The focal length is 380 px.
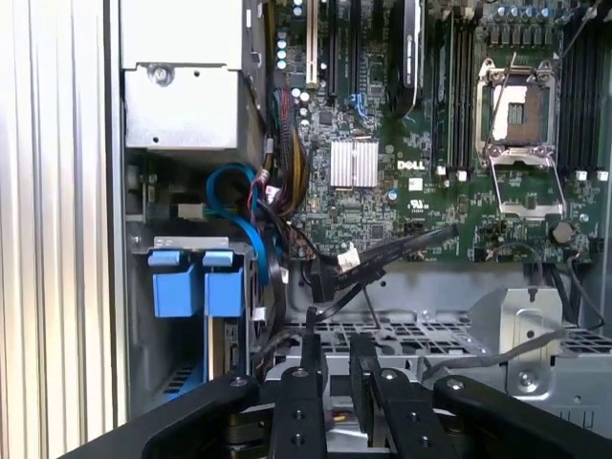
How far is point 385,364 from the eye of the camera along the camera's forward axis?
0.287m

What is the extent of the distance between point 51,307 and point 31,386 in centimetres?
8.5

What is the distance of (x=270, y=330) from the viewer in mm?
291

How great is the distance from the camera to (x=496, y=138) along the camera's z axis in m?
0.355

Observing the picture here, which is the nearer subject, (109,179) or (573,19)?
(109,179)

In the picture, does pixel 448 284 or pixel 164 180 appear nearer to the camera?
pixel 164 180

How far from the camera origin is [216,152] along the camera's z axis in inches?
8.63

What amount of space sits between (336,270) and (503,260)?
16.4 cm

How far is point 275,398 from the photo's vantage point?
11.0cm

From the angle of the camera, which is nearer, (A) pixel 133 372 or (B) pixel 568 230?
(A) pixel 133 372

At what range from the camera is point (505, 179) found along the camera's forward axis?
36.1 cm

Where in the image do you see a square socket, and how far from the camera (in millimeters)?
[521,135], 355 millimeters

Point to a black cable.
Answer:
[383,253]

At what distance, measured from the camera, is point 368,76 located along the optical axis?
35.0cm

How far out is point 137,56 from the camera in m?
0.203

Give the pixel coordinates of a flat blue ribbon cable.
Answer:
(252, 233)

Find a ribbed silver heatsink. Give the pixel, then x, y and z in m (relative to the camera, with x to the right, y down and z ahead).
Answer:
(354, 162), at (0.044, -0.066, 0.347)

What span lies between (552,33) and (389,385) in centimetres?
39.3

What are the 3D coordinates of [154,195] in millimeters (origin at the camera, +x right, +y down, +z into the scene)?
(-98, -25, 244)

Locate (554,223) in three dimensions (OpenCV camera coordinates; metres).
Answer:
(0.241, -0.010, 0.364)

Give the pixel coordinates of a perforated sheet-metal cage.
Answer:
(420, 335)

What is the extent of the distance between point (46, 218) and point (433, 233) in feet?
1.250
